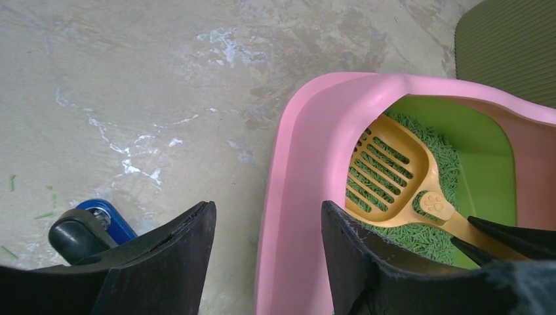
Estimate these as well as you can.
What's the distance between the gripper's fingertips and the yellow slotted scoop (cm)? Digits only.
17.6
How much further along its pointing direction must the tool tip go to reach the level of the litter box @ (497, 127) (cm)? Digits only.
14.5
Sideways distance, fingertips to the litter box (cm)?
right by 23.8
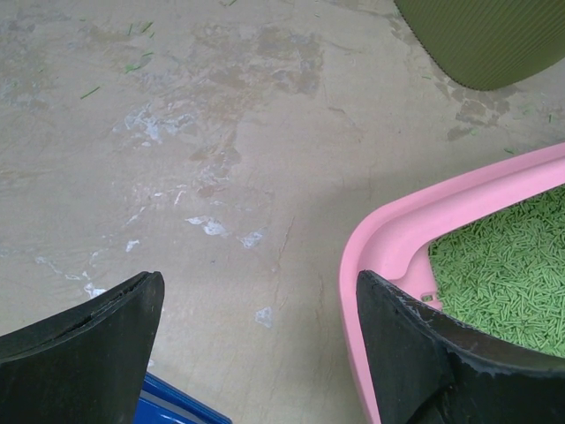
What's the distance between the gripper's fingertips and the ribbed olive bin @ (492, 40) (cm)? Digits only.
35.3
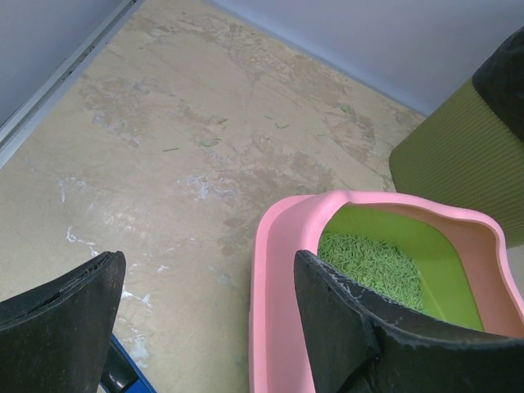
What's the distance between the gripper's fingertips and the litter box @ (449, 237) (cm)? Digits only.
37.2
